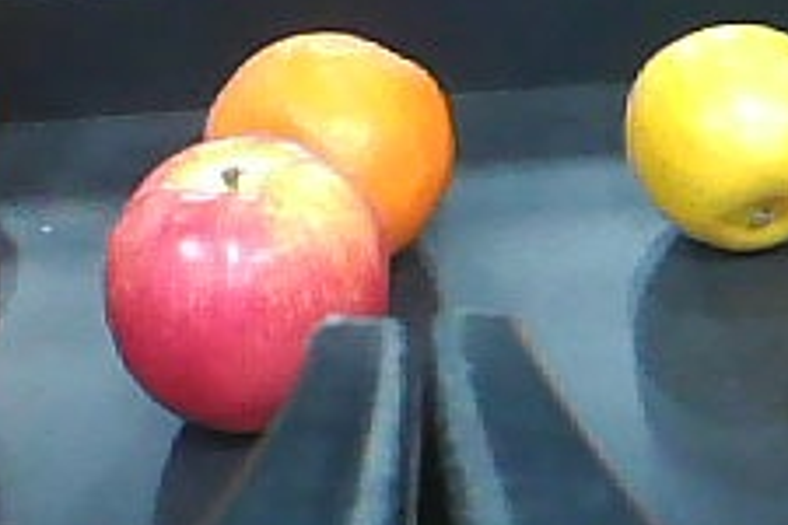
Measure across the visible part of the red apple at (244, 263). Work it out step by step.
Physical size ≈ 9.2 cm
Opposite edges: (130, 372), (339, 175)
Apparent size = √((339 - 130)² + (372 - 175)²) = 287 px
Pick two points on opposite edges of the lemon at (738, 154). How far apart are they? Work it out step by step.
Physical size ≈ 8.3 cm
Opposite edges: (738, 26), (738, 250)
Apparent size = 250 - 26 = 224 px
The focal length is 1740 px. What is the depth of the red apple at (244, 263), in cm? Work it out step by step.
Depth = focal length × physical size / apparent size = 1740 × 9.2 / 287 = 55.8 cm
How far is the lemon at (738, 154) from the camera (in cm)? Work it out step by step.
Depth = focal length × physical size / apparent size = 1740 × 8.3 / 224 = 64.5 cm
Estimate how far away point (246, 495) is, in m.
0.092
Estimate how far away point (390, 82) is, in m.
0.652
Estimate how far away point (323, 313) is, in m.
0.553
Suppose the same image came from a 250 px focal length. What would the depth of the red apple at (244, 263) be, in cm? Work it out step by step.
Depth = focal length × physical size / apparent size = 250 × 9.2 / 287 = 8.0 cm
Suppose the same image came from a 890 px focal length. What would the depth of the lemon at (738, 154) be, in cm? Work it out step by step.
Depth = focal length × physical size / apparent size = 890 × 8.3 / 224 = 33.0 cm
